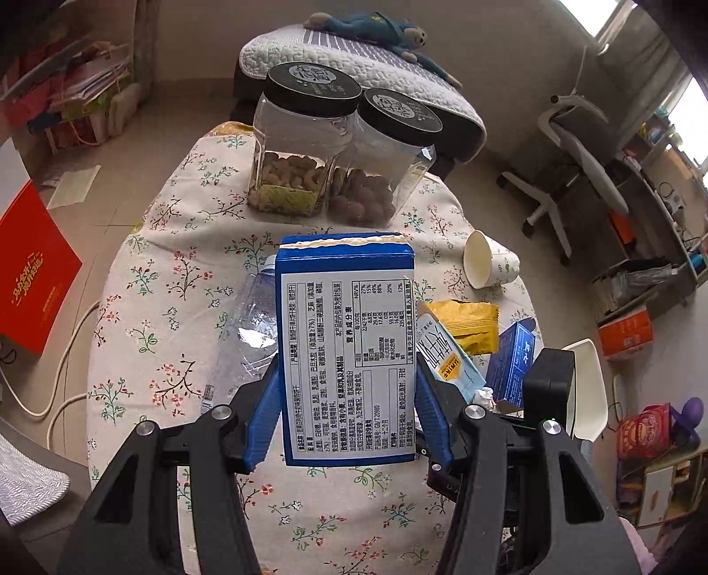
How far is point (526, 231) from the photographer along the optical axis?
1035 millimetres

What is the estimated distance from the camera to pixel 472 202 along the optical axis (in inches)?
38.67

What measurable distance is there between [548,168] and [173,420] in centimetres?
176.3

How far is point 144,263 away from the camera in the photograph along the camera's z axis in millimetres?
234

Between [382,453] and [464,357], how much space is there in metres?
0.183

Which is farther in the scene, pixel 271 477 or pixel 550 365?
pixel 271 477

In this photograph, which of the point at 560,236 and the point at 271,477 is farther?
the point at 560,236

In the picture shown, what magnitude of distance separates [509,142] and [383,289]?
157.9 cm

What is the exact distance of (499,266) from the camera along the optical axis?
1.109ft

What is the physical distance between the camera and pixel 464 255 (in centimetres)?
37.8

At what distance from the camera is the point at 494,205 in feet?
3.423

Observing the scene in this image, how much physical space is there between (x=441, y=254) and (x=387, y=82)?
368 millimetres

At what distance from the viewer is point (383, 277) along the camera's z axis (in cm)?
10.6

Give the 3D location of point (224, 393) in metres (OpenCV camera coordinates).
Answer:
(-0.109, 0.088, 0.211)

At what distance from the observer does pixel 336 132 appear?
0.223m

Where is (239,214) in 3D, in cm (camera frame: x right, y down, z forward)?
(-13.0, -9.4, 29.8)

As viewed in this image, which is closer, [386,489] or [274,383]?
[274,383]

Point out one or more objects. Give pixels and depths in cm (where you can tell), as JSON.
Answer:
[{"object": "blue plush monkey", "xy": [380, 31]}, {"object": "floral tablecloth", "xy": [176, 309], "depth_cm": 22.8}, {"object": "blue biscuit box", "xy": [348, 349], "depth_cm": 10.4}]
